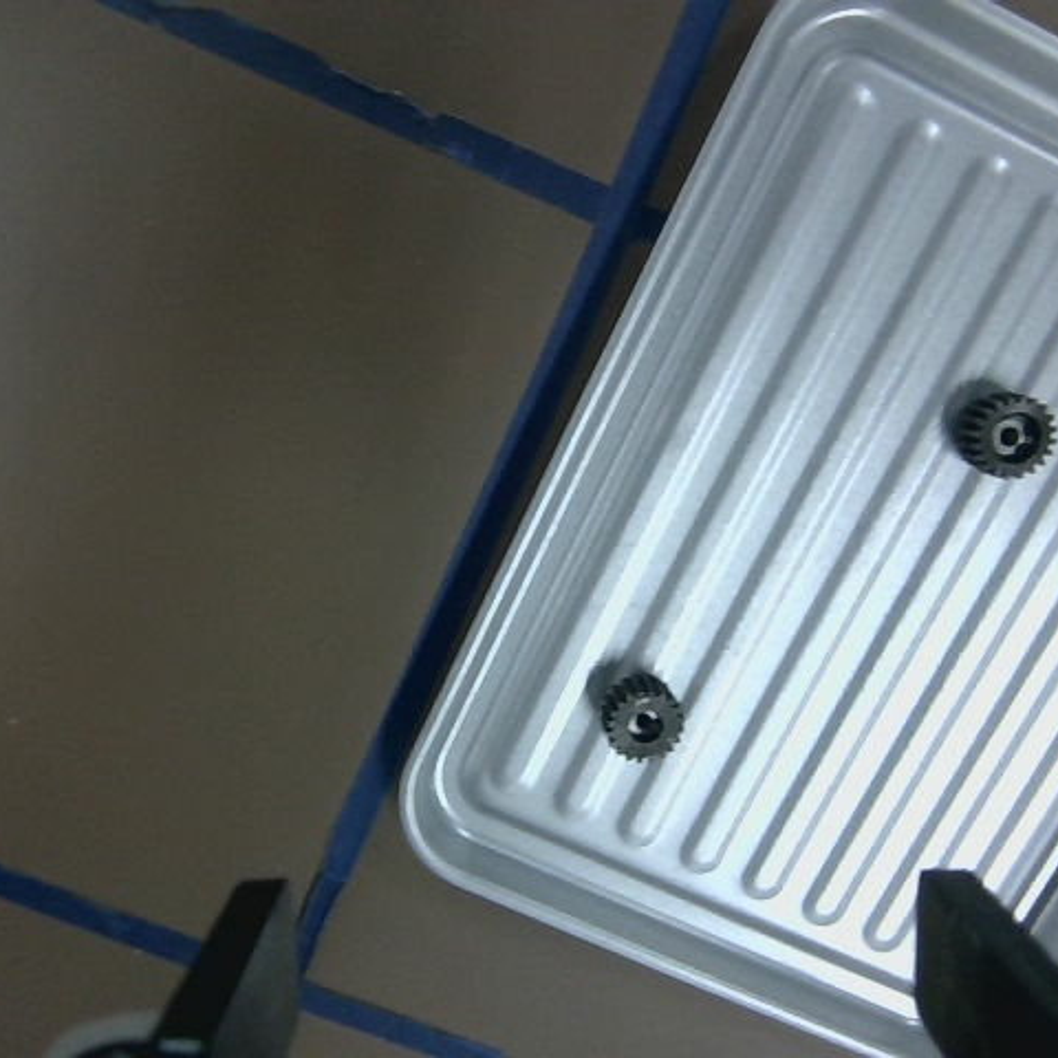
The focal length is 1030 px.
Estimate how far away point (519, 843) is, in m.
0.295
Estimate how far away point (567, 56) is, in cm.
25.3
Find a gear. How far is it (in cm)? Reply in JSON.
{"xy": [642, 717], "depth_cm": 28.0}
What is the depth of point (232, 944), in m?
0.126
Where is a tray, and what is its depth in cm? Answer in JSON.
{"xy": [937, 662], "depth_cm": 28.4}
